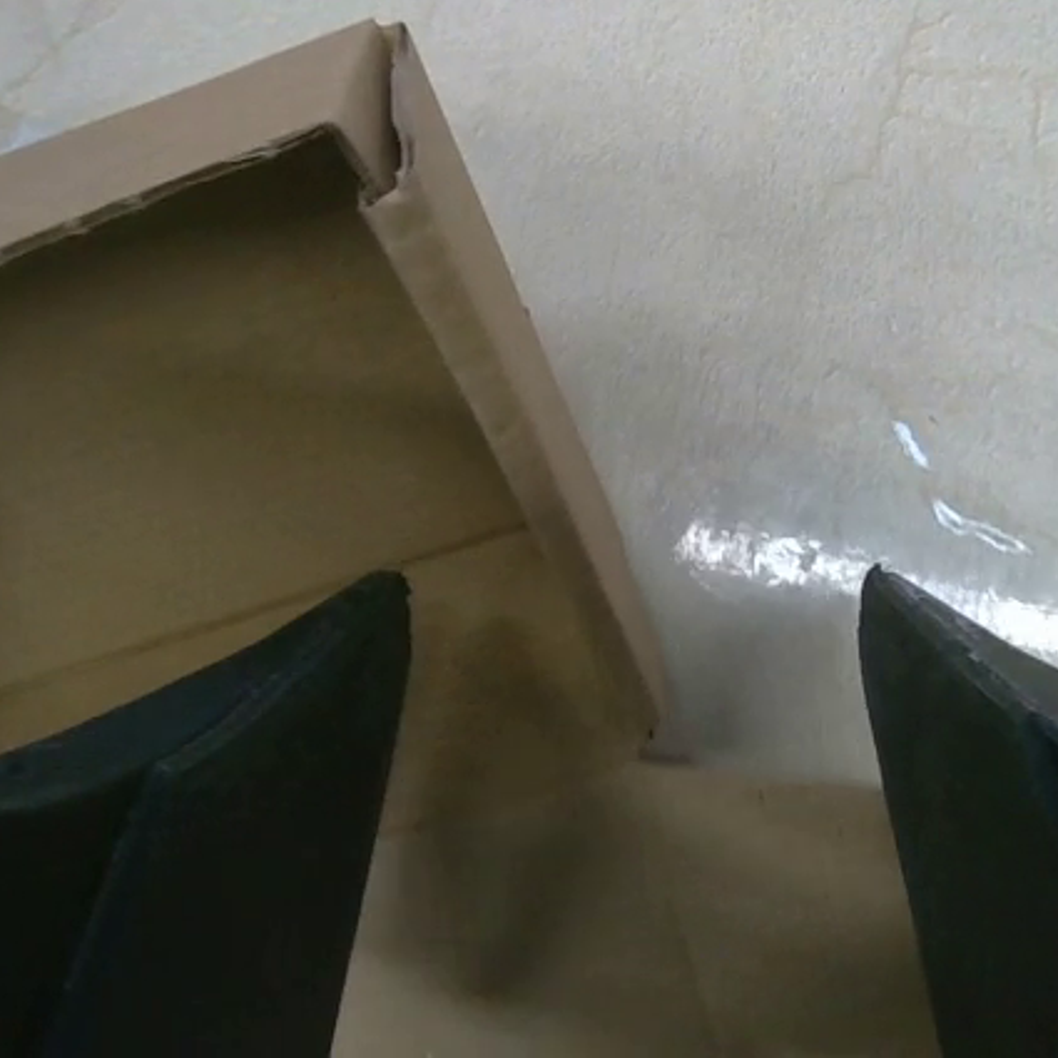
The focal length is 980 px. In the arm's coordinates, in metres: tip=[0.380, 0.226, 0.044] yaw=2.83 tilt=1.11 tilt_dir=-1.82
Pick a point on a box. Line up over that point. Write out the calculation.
Box: at (190, 362)
Where the gripper would land: (647, 607)
Gap right in the image ≈ -0.060 m
Gap up in the image ≈ 0.030 m
Image right, in the arm's axes = (cos(yaw), sin(yaw)) = (cos(2.83), sin(2.83)) = (-0.952, 0.307)
Image up, in the arm's axes = (-sin(yaw), cos(yaw)) = (-0.307, -0.952)
Move = gap right · image right + gap up · image up = -0.060 · (-0.952, 0.307) + 0.030 · (-0.307, -0.952) = (0.048, -0.047) m
Goal = tip + move = (0.380, 0.226) + (0.048, -0.047) = (0.428, 0.179) m
Distance to move = √(0.048² + (-0.047)²) = 0.067 m
Lined up already (within 0.02 m)? 0.067 ≥ 0.02, so no
